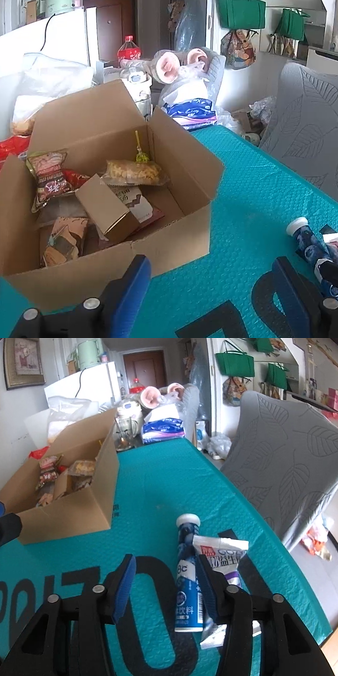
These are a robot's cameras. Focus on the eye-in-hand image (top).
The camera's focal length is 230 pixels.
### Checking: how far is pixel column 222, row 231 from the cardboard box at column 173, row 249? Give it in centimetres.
9.6 centimeters

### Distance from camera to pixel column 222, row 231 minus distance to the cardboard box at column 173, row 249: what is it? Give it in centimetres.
6.7 centimeters

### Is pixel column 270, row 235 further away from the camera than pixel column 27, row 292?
Yes

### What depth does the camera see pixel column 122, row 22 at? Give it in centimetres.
316.9 centimeters

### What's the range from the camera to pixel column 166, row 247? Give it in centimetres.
21.5 centimeters

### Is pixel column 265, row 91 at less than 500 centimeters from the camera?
Yes

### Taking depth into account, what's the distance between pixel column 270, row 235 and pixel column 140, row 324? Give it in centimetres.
20.5 centimeters

